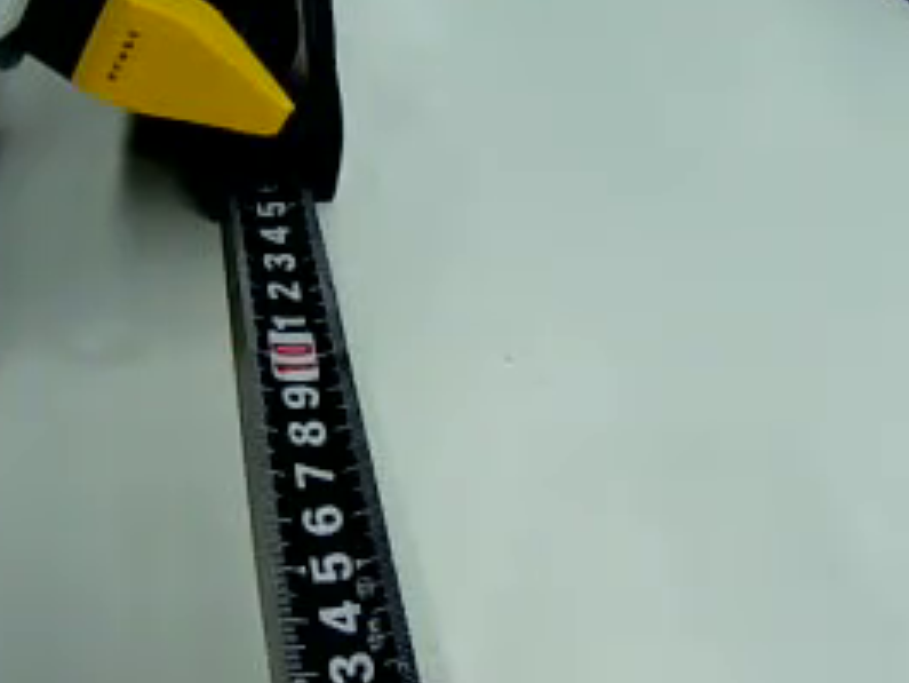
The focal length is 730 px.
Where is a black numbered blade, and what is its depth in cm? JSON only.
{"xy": [344, 664], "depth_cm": 12.4}
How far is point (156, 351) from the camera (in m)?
0.174
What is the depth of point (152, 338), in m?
0.176
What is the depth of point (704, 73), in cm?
22.9
